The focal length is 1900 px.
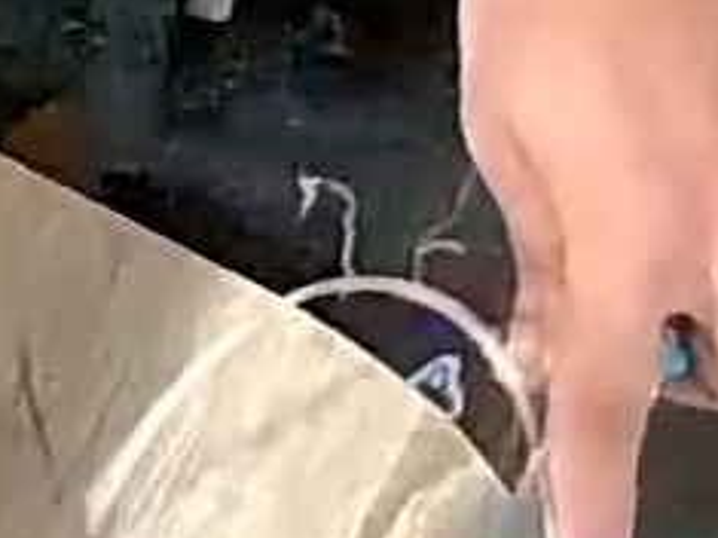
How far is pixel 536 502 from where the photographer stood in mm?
447

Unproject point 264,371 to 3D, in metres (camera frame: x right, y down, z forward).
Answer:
(-0.023, 0.024, 0.456)

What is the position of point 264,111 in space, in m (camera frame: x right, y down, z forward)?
(-0.031, -0.051, 0.626)

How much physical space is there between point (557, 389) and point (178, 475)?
9.0cm

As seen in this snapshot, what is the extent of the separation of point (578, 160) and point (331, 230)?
214mm

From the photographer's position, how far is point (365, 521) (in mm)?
448

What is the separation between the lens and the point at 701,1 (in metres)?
0.424

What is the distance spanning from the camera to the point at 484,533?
0.448m

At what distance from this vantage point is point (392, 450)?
454 mm

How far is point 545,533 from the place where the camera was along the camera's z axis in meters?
0.445

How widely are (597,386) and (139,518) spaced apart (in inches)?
4.31

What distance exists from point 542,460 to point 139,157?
203 millimetres

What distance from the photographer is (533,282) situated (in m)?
0.450

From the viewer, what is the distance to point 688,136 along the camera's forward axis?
0.421 m

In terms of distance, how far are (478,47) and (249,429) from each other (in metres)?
0.103

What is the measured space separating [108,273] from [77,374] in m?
0.026

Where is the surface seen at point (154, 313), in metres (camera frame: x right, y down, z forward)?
(-0.049, 0.011, 0.456)

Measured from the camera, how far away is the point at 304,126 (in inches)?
24.85
